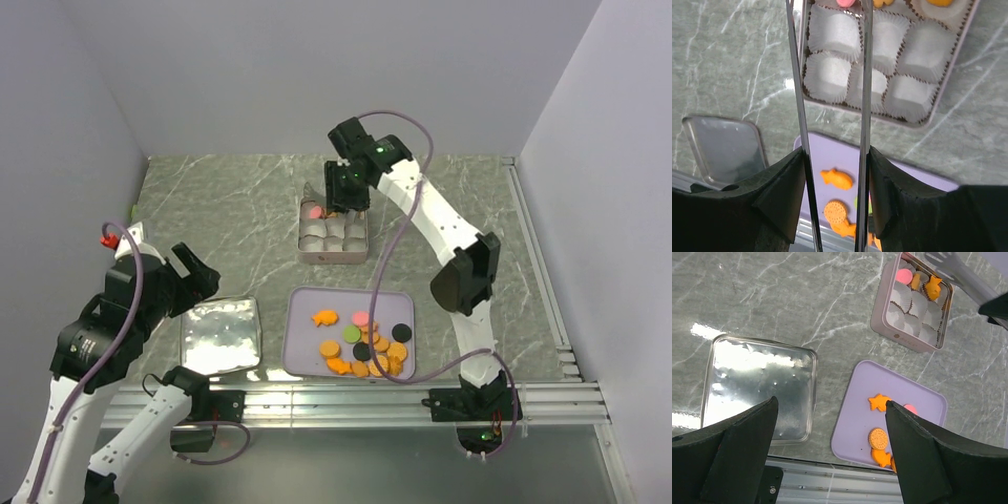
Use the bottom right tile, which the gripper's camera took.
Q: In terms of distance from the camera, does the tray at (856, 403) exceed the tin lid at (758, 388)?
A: yes
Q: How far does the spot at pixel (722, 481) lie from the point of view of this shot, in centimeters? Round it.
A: 8cm
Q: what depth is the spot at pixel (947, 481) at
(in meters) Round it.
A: 0.07m
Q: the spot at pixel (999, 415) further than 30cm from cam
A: yes
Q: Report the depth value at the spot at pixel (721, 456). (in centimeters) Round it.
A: 8cm
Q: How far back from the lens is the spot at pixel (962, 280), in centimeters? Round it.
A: 34cm
